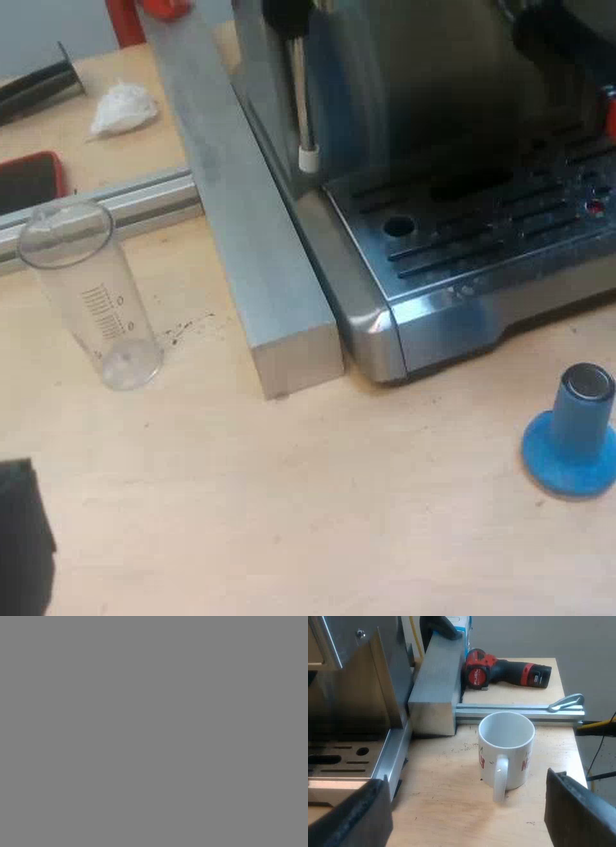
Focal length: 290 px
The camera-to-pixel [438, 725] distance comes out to 54.1 centimeters.
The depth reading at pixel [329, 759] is 45.4 centimeters.
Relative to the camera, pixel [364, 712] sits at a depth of 48.1 centimeters.
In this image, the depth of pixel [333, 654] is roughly 30.6 centimeters.
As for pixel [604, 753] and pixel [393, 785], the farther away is pixel [604, 753].
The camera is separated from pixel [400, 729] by 49.7 centimeters.
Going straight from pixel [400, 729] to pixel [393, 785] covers 10.5 centimeters.
